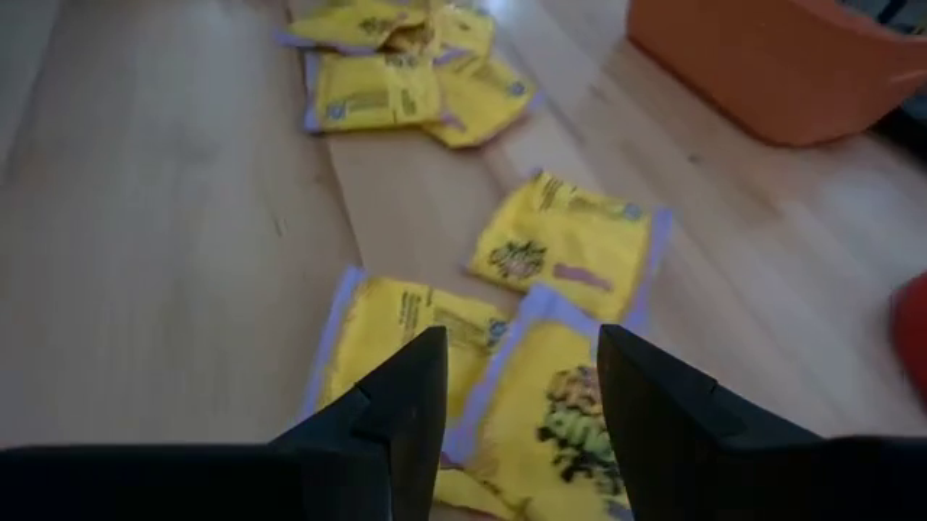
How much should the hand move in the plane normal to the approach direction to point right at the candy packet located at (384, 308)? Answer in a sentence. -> Move 4.1cm to the left and 2.2cm down.
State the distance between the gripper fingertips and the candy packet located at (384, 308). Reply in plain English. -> Distance from the fingertips to the candy packet located at (384, 308): 7.7cm.
